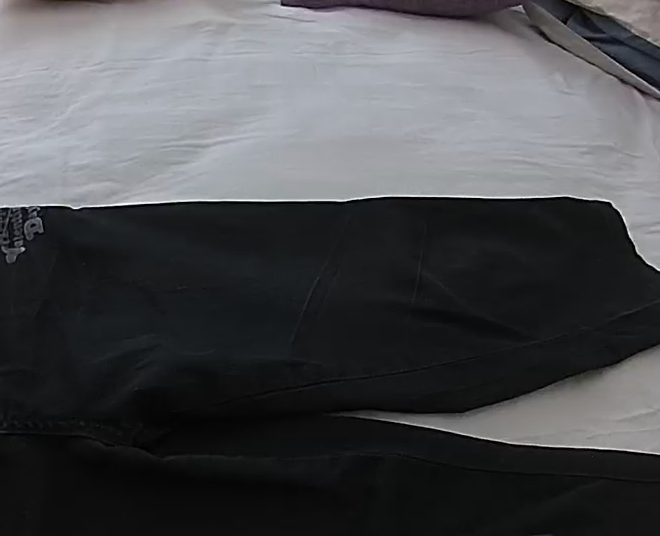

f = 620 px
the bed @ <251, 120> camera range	65.4 cm.
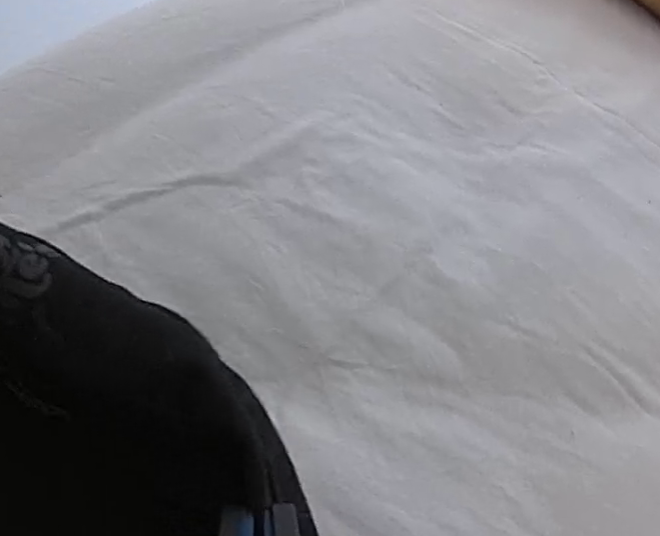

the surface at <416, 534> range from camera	20.4 cm.
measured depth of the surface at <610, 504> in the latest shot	22.9 cm.
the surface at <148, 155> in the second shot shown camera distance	28.9 cm.
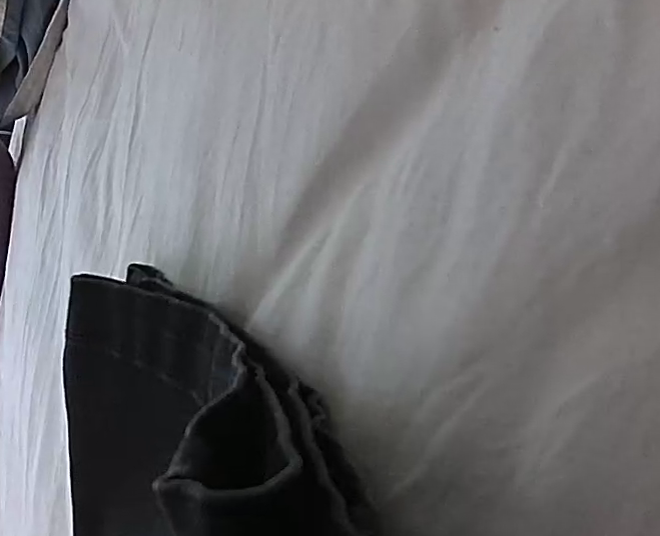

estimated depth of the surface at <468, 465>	9.5 cm.
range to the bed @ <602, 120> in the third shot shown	8.5 cm.
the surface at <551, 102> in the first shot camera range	83.9 cm.
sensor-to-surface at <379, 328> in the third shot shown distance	12.0 cm.
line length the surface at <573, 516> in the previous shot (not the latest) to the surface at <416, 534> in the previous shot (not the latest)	7.2 cm.
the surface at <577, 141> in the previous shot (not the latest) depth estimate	38.2 cm.
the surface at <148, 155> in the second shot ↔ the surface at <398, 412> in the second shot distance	17.1 cm.
